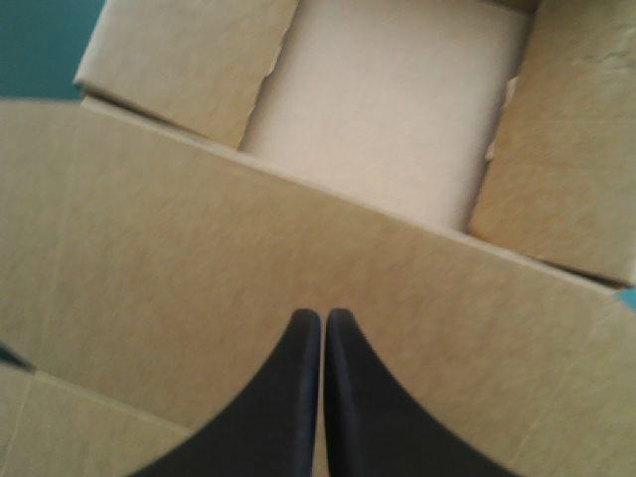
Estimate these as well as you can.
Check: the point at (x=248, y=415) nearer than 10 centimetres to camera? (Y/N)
Y.
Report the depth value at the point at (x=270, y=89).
It's about 35.4 centimetres away.
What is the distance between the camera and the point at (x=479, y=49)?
35.5 centimetres.
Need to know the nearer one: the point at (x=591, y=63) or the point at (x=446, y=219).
The closer one is the point at (x=591, y=63).
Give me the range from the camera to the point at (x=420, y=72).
About 35.4 centimetres.
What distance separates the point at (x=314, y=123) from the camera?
I'd say 35.0 centimetres.
